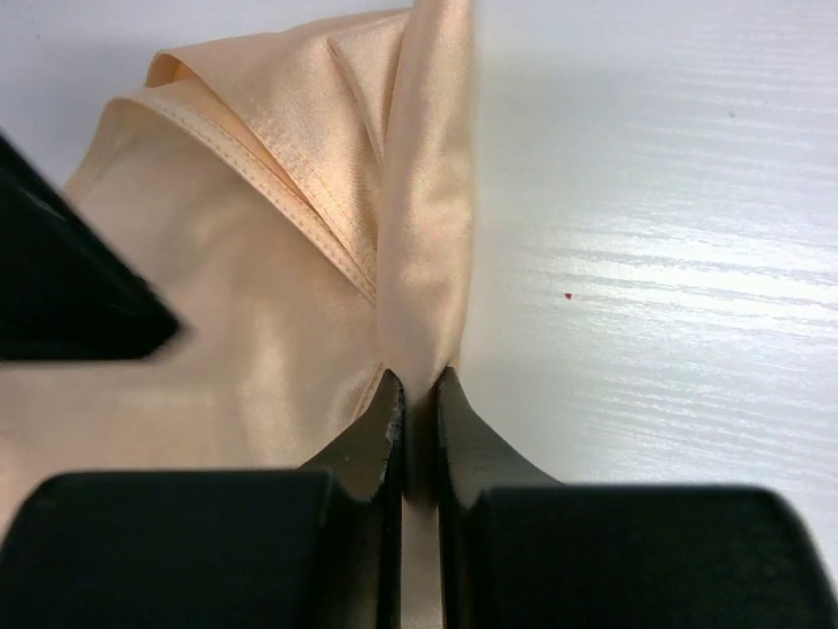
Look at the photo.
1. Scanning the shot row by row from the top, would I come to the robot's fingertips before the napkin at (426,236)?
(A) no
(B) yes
A
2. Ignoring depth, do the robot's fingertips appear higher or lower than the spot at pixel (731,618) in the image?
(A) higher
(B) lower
A
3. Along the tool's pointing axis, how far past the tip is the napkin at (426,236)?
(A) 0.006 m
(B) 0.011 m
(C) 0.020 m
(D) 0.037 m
D
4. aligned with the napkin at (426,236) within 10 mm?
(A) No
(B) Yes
A
